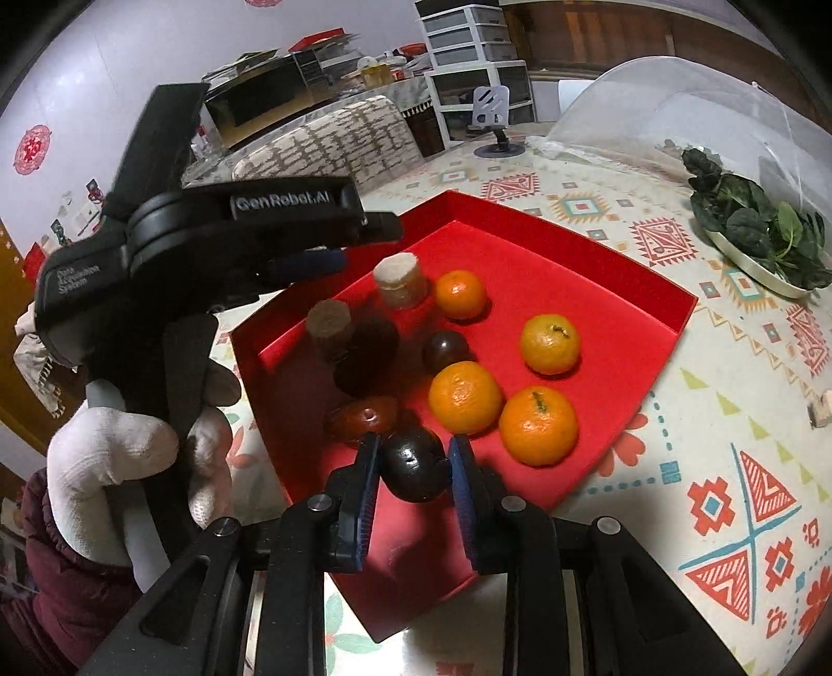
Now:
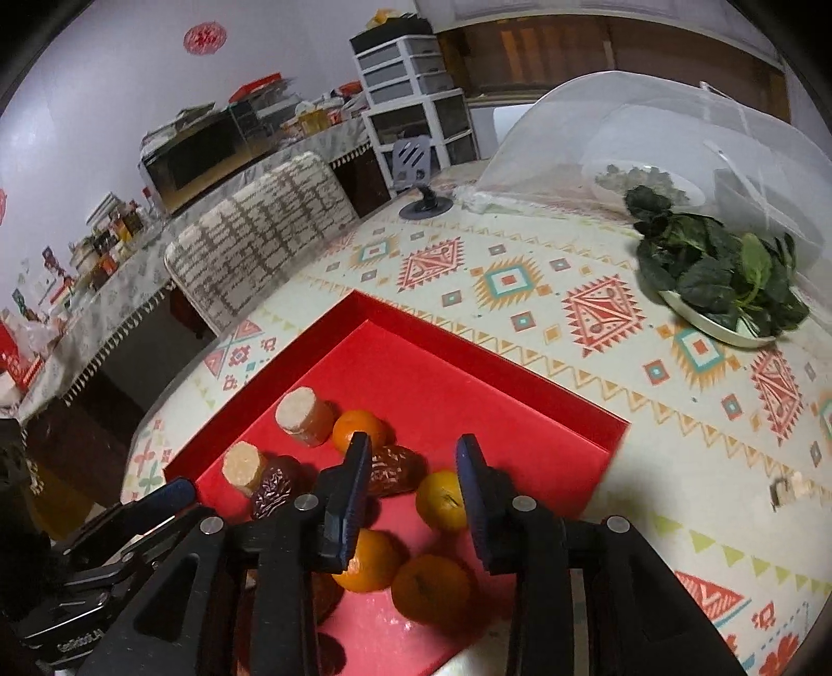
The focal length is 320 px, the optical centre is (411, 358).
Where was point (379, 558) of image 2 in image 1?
[491, 385]
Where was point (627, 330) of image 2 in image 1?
[684, 257]
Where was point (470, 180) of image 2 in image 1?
[539, 134]
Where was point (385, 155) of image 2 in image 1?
[445, 115]
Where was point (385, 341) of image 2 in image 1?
[474, 235]
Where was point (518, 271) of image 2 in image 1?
[590, 202]
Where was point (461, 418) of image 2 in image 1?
[551, 292]
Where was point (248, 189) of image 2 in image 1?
[322, 119]
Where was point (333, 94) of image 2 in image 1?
[395, 53]
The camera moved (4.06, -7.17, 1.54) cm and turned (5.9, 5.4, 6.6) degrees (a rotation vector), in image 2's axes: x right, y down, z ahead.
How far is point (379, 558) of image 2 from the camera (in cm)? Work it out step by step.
Match in image 1: (491, 385)
Lens distortion: too large to triangulate
Estimated depth: about 13.1 cm
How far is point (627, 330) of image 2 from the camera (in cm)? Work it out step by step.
Match in image 1: (684, 257)
Lens distortion: too large to triangulate
Estimated depth: about 20.5 cm
